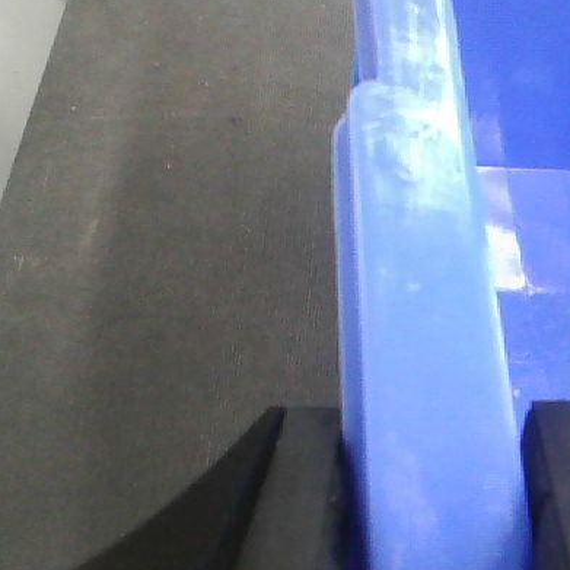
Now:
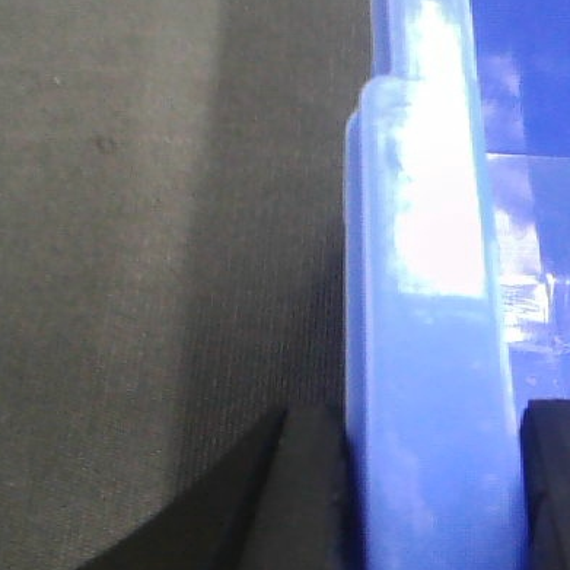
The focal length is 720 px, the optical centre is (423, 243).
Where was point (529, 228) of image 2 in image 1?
[511, 239]
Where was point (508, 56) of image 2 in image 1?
[486, 67]
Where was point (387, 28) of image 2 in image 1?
moved
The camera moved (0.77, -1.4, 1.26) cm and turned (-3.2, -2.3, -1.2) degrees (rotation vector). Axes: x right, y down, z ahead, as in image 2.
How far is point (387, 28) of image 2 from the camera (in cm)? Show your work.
Match in image 1: it moved, so can't triangulate
Depth ≈ 12.8 cm
